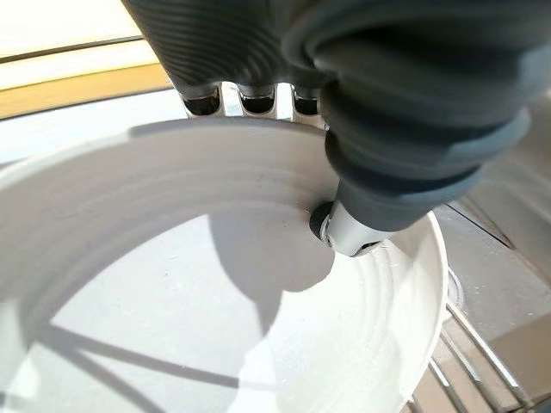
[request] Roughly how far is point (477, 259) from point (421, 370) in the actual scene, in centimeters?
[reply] That's roughly 36.7 cm.
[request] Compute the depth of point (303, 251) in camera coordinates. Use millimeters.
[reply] Depth: 120 mm.
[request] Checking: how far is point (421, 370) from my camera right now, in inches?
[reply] 4.1 in or so.
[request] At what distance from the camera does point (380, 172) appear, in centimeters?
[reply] Somewhere near 5.3 cm.
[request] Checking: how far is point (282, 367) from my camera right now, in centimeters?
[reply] Roughly 11.2 cm.
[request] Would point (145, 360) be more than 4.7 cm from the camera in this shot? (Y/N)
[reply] Y
